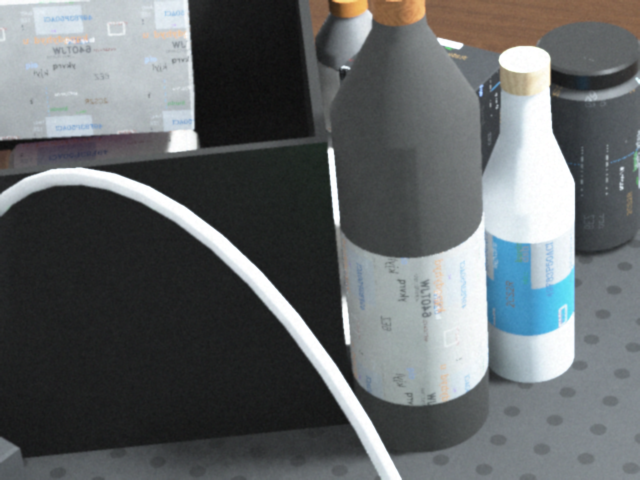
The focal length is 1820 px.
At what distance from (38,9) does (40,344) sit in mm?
238

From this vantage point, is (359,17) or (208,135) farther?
(208,135)

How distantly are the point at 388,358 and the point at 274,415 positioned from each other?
0.102 metres

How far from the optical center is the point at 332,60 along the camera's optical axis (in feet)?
4.617

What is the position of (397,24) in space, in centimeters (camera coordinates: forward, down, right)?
(101.6, -12.0, 4.3)

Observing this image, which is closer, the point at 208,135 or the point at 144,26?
the point at 144,26

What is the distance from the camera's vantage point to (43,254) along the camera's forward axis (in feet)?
3.599

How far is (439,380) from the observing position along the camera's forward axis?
3.711 feet

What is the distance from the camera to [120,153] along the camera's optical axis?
4.321 ft

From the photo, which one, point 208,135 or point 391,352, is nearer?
point 391,352

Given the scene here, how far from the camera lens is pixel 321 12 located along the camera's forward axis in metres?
3.515

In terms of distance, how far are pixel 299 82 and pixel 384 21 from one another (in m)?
0.481

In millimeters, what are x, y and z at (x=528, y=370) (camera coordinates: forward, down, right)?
(1206, 87, 138)

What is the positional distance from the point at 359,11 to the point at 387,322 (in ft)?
1.201

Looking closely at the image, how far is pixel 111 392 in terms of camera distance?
116.3cm

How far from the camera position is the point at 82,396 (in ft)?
3.817

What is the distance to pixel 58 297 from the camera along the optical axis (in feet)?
3.663
